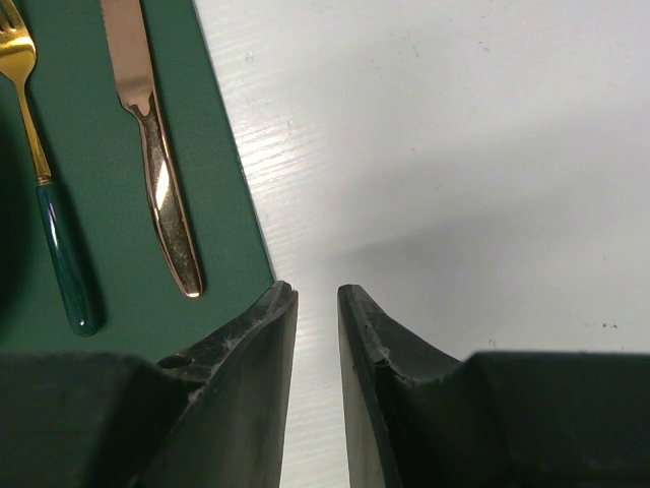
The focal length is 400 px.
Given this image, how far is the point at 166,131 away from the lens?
0.198 m

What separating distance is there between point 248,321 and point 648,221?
0.720 feet

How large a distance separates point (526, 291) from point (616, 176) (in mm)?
74

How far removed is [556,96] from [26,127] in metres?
0.265

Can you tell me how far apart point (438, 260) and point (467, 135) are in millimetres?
65

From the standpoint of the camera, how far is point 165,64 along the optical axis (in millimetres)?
196

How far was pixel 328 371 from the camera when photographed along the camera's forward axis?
220 mm

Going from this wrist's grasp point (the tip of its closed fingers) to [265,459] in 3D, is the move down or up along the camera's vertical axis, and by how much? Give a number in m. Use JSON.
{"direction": "down", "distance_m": 0.025}

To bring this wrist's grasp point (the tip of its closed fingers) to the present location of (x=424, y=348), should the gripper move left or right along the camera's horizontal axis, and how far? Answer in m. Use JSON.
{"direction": "right", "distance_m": 0.024}

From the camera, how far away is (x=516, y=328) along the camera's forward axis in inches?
8.48

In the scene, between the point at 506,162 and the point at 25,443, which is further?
the point at 506,162

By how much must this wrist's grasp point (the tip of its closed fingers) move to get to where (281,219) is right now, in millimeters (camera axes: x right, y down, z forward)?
(-18, -30, 58)

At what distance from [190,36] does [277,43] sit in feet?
0.141

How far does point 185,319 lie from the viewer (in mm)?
215

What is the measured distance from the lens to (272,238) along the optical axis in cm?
20.9

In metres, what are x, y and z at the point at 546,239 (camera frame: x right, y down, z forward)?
(0.118, -0.001, 0.208)

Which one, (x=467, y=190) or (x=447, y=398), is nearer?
(x=447, y=398)

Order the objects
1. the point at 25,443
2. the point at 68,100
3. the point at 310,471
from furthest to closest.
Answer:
the point at 310,471
the point at 68,100
the point at 25,443

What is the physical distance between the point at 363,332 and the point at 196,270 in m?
0.137

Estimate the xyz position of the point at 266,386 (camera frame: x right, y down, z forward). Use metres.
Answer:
(-0.011, 0.030, 0.081)

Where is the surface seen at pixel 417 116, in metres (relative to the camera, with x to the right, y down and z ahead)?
(0.048, -0.062, 0.199)

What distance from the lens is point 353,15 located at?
19.3 centimetres

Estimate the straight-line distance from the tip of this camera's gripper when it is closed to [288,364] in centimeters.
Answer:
3.2

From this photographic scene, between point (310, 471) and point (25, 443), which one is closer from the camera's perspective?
point (25, 443)

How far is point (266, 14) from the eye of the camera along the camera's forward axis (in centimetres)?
19.3

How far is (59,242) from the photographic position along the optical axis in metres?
0.200

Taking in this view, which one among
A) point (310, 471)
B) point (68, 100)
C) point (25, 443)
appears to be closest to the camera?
point (25, 443)
